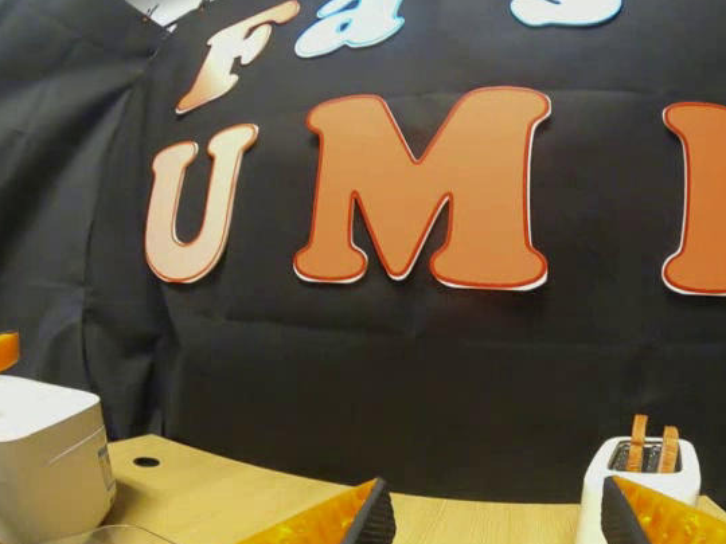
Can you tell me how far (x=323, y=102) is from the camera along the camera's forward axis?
2.275ft

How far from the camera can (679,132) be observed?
0.453 meters

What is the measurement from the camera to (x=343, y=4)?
0.742 metres

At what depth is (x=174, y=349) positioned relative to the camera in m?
0.851

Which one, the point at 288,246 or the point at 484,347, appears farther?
the point at 288,246

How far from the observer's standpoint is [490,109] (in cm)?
56.4

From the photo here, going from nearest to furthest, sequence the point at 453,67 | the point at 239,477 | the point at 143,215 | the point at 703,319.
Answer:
the point at 703,319, the point at 453,67, the point at 239,477, the point at 143,215

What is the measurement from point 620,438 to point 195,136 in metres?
0.969

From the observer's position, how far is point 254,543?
0.310 ft

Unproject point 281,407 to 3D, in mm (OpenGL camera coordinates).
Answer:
(-153, -258, -715)

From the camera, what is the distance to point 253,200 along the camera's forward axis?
73.4 centimetres

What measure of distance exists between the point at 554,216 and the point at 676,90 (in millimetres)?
302

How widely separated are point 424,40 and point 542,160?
1.077 ft

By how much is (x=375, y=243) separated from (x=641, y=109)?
0.446 metres

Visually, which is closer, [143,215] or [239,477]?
[239,477]

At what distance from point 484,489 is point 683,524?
0.596 metres

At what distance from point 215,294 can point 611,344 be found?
65.8 cm

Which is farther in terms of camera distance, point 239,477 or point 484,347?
point 239,477

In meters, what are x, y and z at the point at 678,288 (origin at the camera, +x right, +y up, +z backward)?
(0.404, -0.020, -0.454)

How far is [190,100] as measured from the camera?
878 millimetres

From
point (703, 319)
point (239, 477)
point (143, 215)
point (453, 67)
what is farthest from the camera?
point (143, 215)

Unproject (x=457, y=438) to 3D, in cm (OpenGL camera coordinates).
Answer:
(12.9, -28.1, -59.0)

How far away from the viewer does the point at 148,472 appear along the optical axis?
0.685 meters
